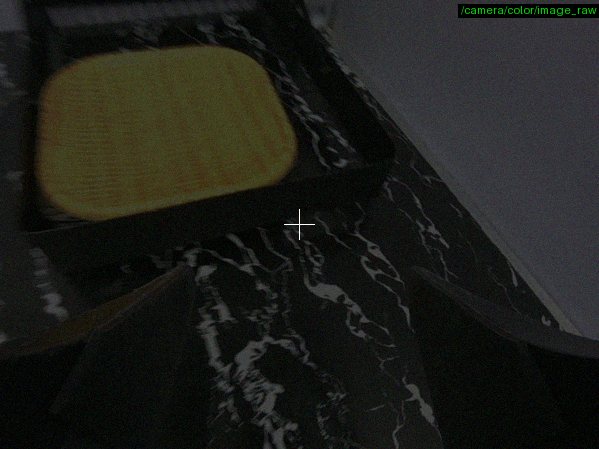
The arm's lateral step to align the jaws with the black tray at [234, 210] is 2.0 in to the left.
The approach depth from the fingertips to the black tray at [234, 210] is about 4.3 in.
